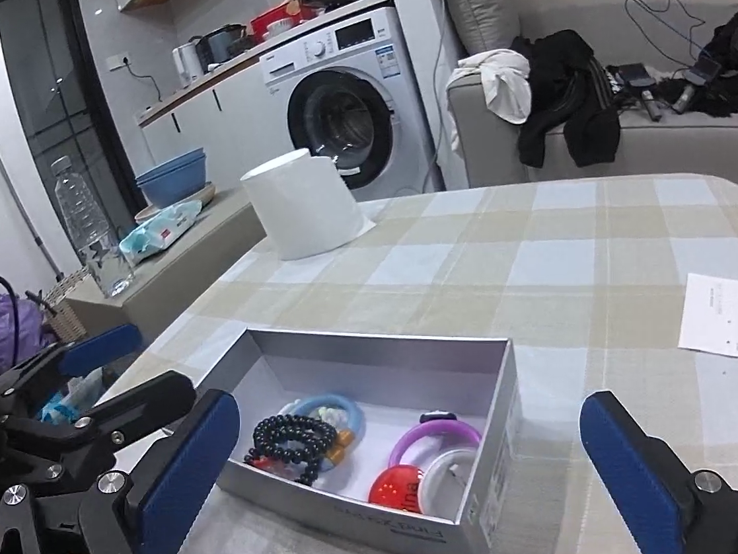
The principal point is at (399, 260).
Could you estimate the x, y, z coordinates of the white card relative to the camera? I'd like them in cm, and the axes are x right, y down, z forward.
(21.8, 2.6, 23.4)
Using the camera axes x right, y down, z forward, what are the x, y, z coordinates of the white paper roll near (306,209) in cm?
(-12.8, -8.0, 47.7)
